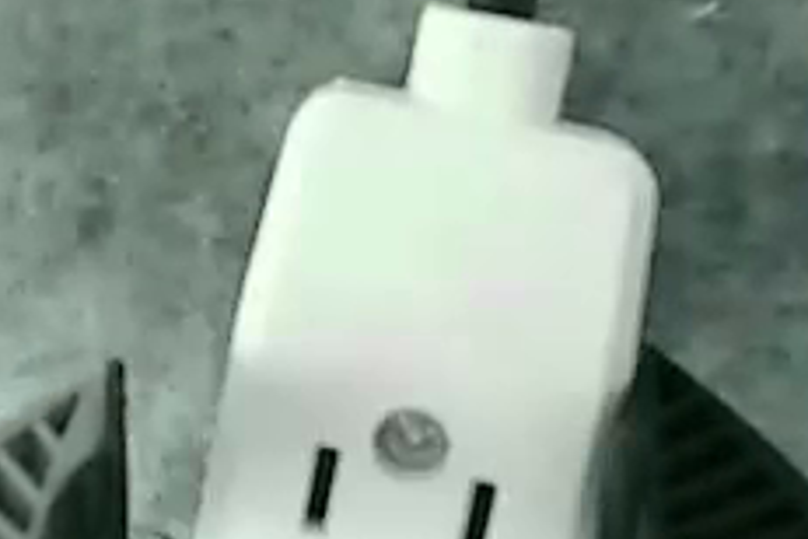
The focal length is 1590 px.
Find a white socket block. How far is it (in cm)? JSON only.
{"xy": [452, 246], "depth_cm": 10.5}
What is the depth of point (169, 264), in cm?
12.1
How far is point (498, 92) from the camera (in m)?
0.105
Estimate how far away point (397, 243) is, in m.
0.106
